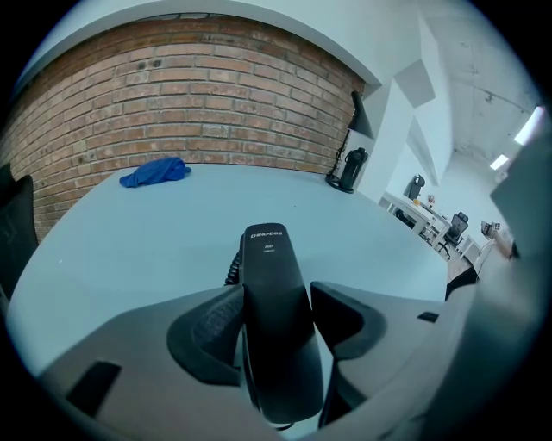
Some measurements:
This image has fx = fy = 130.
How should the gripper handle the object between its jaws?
Hold it firmly around the middle and move slowly so the attached coiled cord doesn't snag.
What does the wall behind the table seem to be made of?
Reddish-brown bricks
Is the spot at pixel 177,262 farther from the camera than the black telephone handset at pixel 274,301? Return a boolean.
true
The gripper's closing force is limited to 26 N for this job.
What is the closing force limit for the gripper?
26 N
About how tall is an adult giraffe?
An adult giraffe usually stands around 4.5 to 5.5 metres tall.
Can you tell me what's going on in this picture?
A gripper holds a black handset over a pale table, with a crumpled blue cloth and a black phone base near a brick wall and an office area off to the right.
